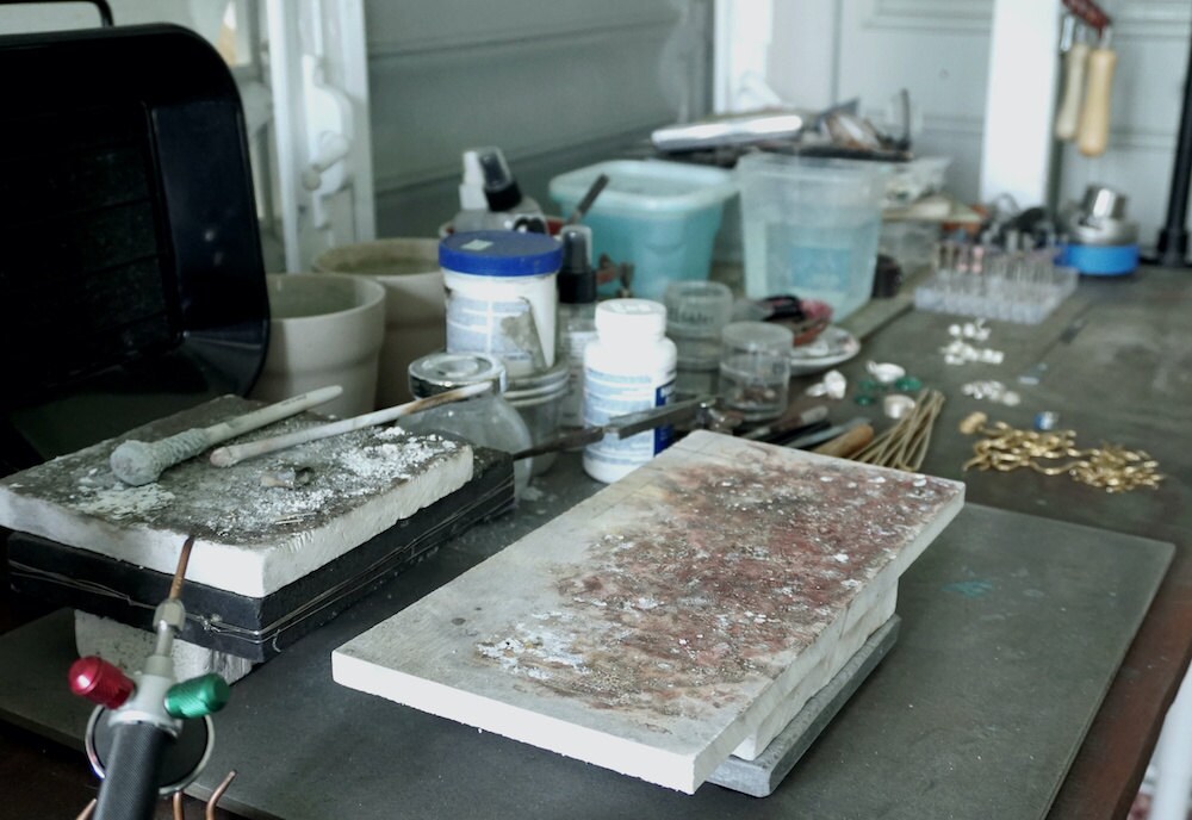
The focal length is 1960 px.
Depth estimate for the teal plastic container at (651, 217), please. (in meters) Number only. 1.538
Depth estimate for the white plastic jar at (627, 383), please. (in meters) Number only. 1.217
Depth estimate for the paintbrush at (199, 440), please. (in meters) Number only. 1.057
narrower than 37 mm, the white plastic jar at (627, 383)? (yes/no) no
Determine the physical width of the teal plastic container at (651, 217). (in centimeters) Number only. 13.7
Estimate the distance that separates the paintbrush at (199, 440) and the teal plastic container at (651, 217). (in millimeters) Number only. 571
